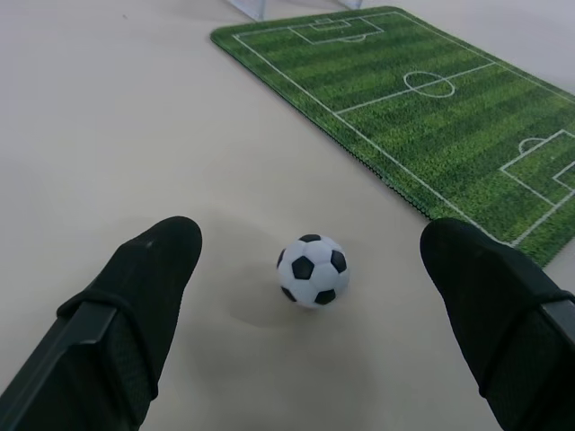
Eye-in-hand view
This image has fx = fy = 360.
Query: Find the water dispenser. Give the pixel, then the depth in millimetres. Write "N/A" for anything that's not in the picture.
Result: N/A
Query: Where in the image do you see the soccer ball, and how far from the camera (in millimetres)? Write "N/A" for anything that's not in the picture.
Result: 311,270, 109 mm
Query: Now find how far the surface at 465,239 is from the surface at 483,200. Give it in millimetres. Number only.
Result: 89
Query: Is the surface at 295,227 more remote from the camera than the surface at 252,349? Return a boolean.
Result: true
